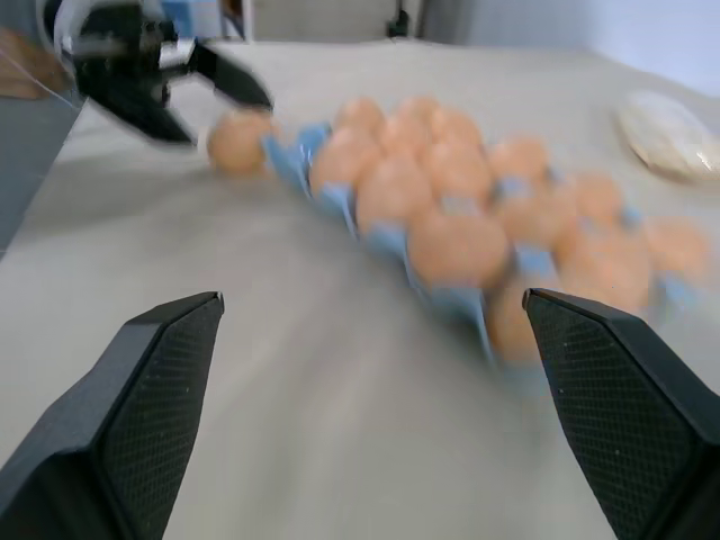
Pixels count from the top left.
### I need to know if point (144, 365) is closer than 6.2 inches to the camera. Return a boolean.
True

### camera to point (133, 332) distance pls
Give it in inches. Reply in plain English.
The camera's distance to point (133, 332) comes out to 2.8 inches.

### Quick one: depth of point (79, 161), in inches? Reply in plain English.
Relative to the camera, point (79, 161) sits at a depth of 13.6 inches.

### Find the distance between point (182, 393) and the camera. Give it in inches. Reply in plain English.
The z-distance from the camera to point (182, 393) is 3.1 inches.

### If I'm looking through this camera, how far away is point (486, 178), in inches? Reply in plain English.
From the lens, point (486, 178) is about 10.0 inches away.

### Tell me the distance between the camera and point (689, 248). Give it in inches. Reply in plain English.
The range from the camera to point (689, 248) is 8.8 inches.

